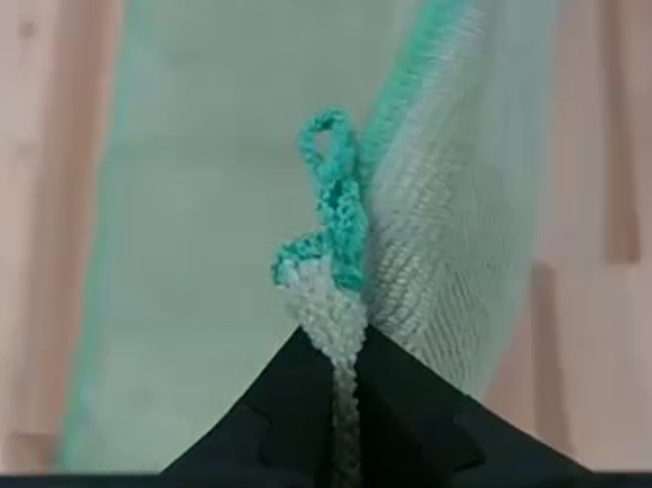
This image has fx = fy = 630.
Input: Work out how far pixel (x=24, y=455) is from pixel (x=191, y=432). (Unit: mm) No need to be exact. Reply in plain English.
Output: Going straight from pixel (x=24, y=455) to pixel (x=191, y=432) covers 93 millimeters.
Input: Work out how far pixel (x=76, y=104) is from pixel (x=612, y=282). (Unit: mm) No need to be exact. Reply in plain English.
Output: Going straight from pixel (x=76, y=104) to pixel (x=612, y=282) covers 284 millimeters.
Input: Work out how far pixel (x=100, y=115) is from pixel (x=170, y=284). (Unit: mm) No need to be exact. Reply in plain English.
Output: Going straight from pixel (x=100, y=115) to pixel (x=170, y=284) covers 106 millimeters.
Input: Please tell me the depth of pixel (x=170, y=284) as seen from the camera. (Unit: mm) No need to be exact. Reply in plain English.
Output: The camera depth at pixel (x=170, y=284) is 311 millimeters.
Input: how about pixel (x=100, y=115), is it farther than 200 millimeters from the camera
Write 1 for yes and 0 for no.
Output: 1
